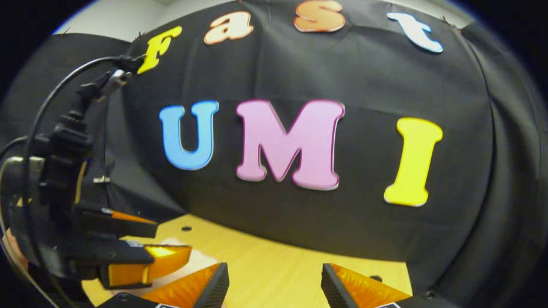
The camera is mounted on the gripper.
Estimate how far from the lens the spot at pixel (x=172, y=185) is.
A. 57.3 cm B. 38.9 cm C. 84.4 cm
C
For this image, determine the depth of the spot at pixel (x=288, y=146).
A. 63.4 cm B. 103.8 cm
A
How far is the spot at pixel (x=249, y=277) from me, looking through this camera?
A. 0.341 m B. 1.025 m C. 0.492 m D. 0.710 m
C
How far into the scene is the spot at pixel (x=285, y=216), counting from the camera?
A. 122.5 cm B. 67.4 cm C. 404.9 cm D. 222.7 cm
B
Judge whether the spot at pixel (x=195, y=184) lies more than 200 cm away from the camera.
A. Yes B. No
B
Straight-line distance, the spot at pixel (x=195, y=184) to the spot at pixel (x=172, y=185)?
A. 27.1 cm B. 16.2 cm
B
